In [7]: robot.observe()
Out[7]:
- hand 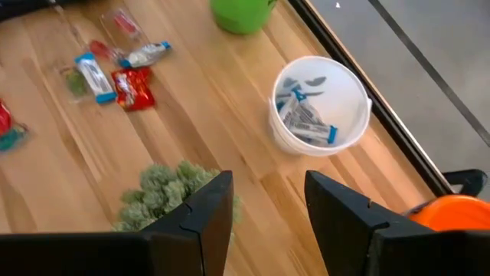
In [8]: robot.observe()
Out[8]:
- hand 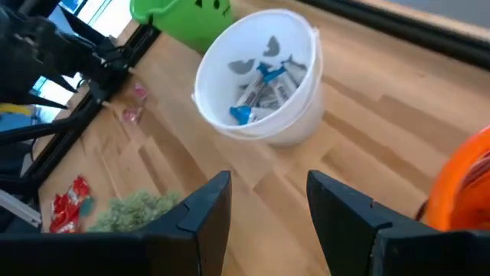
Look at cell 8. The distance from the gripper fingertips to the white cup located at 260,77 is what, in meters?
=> 0.270 m
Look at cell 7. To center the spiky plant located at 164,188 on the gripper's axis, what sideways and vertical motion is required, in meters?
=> left 0.105 m, then down 0.093 m
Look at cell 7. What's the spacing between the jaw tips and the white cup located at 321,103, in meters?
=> 0.370 m
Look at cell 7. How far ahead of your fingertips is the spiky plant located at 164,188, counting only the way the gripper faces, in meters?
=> 0.142 m
